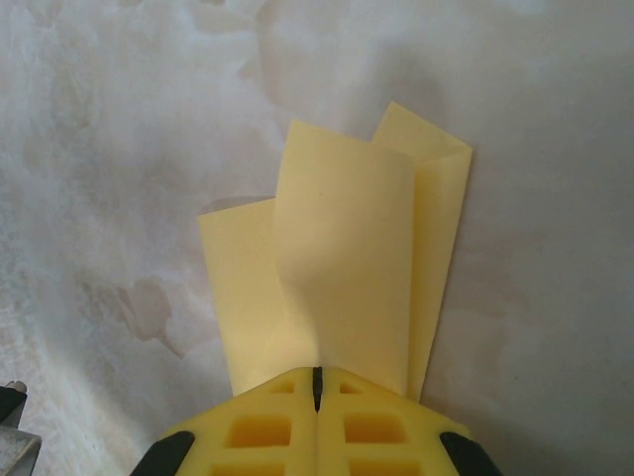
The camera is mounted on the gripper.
The distance from the camera to the point at column 518, row 323 comes out to 0.065 m.
In the real scene, the point at column 46, row 132 and the point at column 518, row 323 are separated by 0.202 m, point to point.
Between the point at column 375, row 333 and the point at column 46, row 132, the more distant from the lens is the point at column 46, row 132.
In the depth comparison of the point at column 94, row 20 and the point at column 447, row 348, the closer one is the point at column 447, row 348.
From the lens, the point at column 449, row 437 is about 0.062 m away.
By my estimate, the point at column 388, row 239 is 0.074 m from the camera.
The point at column 94, row 20 lies at a distance from the point at column 375, row 333 of about 0.138 m.
A straight line from the point at column 447, row 348 to the point at column 449, row 437 would be 0.017 m long.
